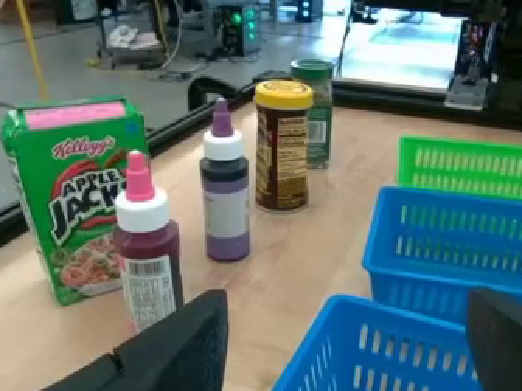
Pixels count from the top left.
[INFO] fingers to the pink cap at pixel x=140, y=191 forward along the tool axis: 15.2 cm
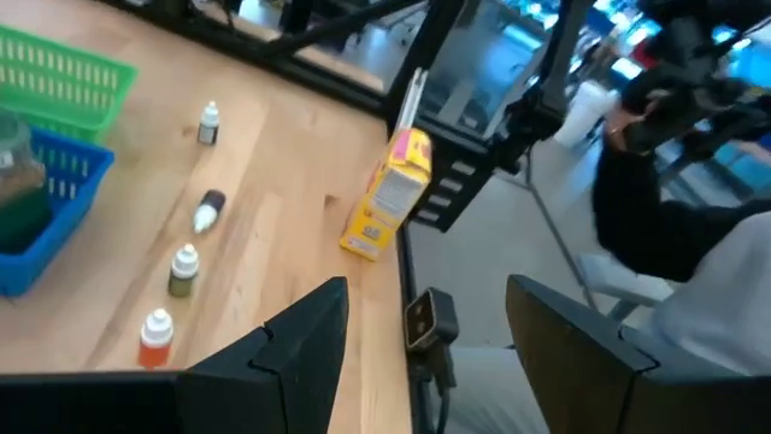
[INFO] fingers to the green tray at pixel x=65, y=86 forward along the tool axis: 28.7 cm
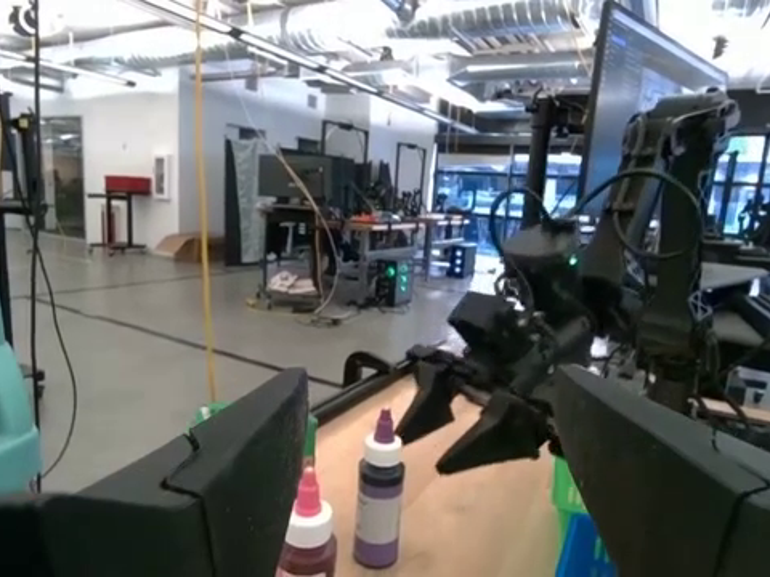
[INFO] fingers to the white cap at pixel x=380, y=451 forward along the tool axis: 21.3 cm
